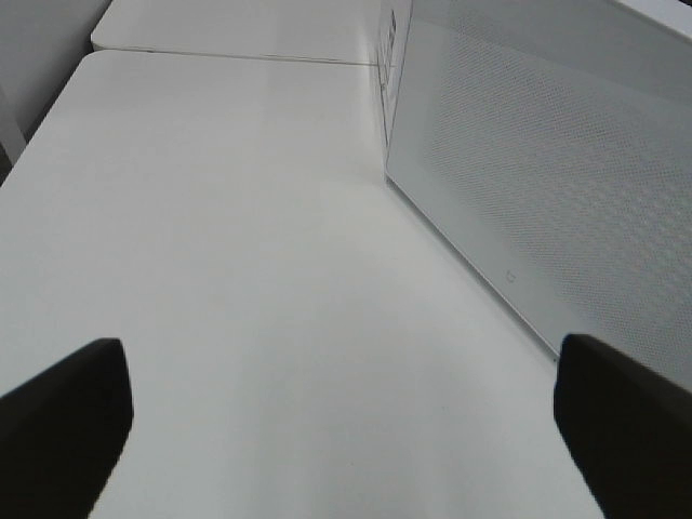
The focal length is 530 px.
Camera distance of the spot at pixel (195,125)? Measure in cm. Approximately 58.9 cm.
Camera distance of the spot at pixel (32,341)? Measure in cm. Approximately 40.1 cm.
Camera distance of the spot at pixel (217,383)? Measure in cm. Approximately 38.4 cm.
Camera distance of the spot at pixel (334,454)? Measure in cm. Approximately 35.3 cm.
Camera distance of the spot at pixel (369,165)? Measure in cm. Approximately 55.6 cm.
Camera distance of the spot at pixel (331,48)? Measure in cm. Approximately 71.8 cm.
